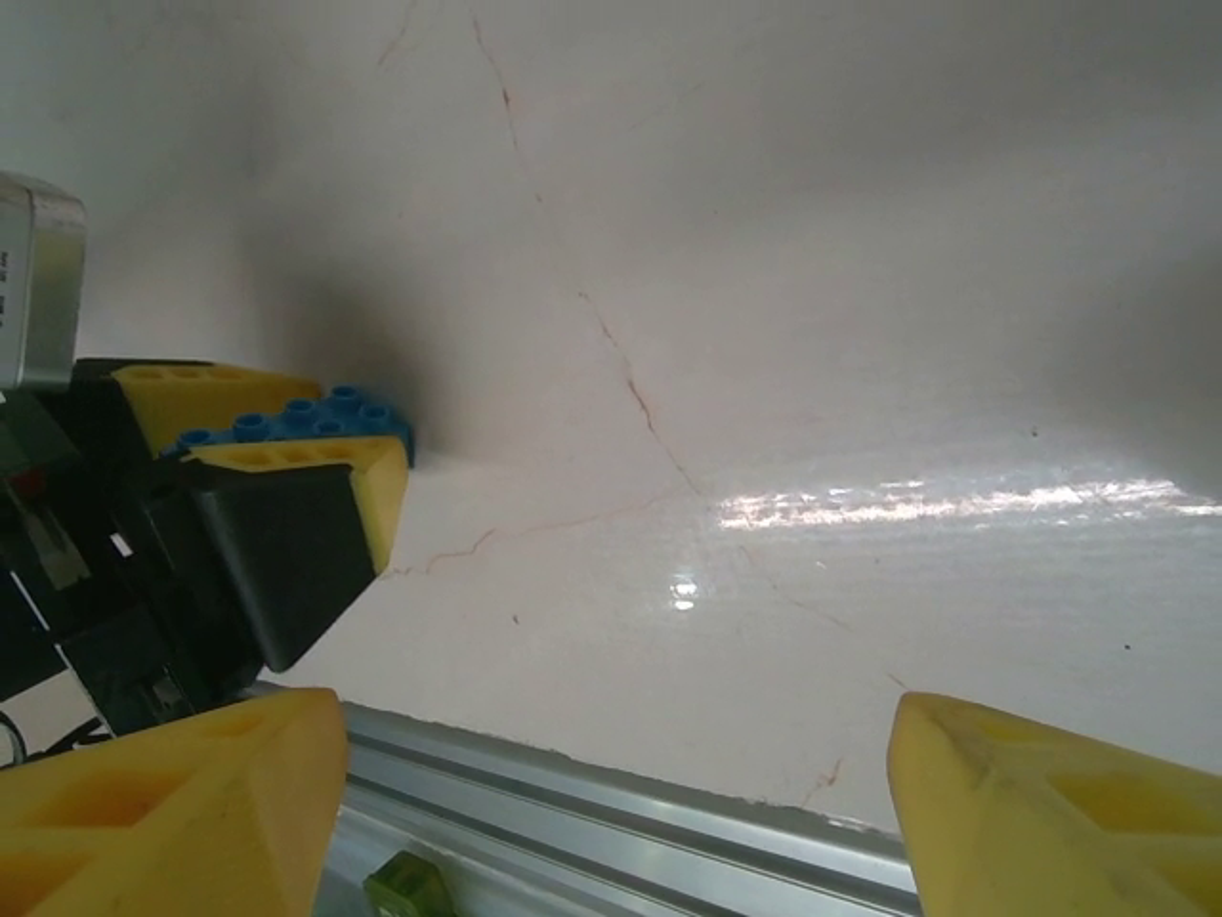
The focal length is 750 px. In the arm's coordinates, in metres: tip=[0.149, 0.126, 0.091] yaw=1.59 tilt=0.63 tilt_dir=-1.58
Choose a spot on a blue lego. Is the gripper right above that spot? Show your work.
Blue lego: at (346, 411)
Spot straight below the gripper: (853, 483)
Gap right in the picture ≈ -0.156 m
Gap up in the picture ≈ -0.018 m (measured parallel to the ground, though from here the point appears above the landing spot)
Picture right, in the arm's axes = (cos(yaw), sin(yaw)) = (cos(1.59), sin(1.59)) = (-0.019, 1.000)
Picture up, in the arm's axes = (-sin(yaw), cos(yaw)) = (-1.000, -0.019)
Move = gap right × picture right + gap up × picture up = -0.156 × (-0.019, 1.000) + (-0.018) × (-1.000, -0.019) = (0.021, -0.156) m
Target = tip + move = (0.149, 0.126) + (0.021, -0.156) = (0.170, -0.030) m
Distance to move = √(0.021² + (-0.156)²) = 0.157 m
Lined up (within 0.02 m)? 0.157 ≥ 0.02, so no
